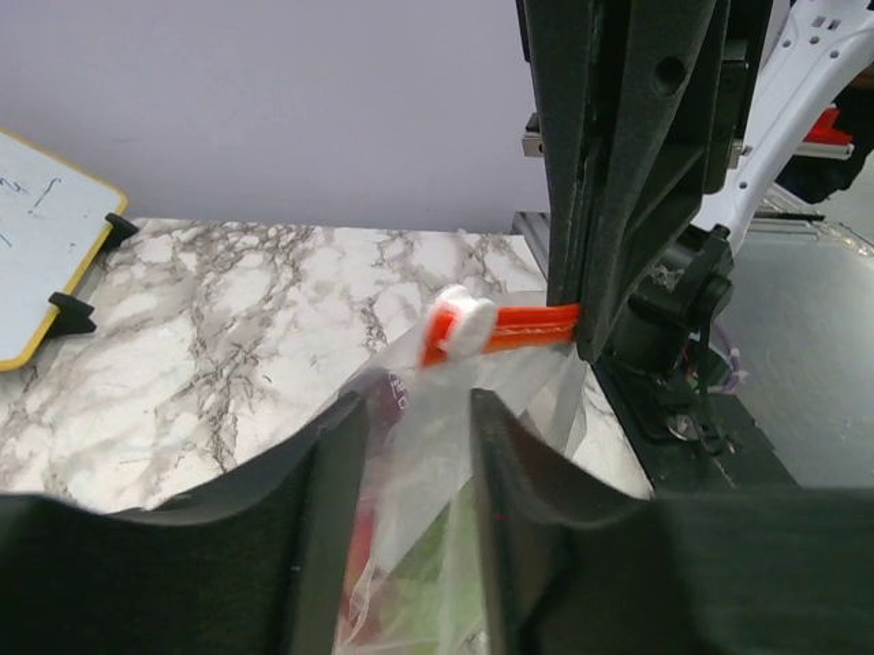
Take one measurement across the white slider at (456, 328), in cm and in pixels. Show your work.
True size ≈ 1.3 cm
Edges: (445, 351), (473, 297)
Apparent size = √((473 - 445)² + (351 - 297)²) = 61 px
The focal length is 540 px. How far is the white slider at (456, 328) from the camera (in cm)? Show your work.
Distance from the camera = focal length · true size / apparent size = 540 · 1.3 / 61 = 11.5 cm
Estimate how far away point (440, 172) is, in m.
0.67
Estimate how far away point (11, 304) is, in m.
0.41
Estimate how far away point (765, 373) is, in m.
0.53
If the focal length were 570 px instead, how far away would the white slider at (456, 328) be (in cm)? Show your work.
Distance from the camera = focal length · true size / apparent size = 570 · 1.3 / 61 = 12.1 cm
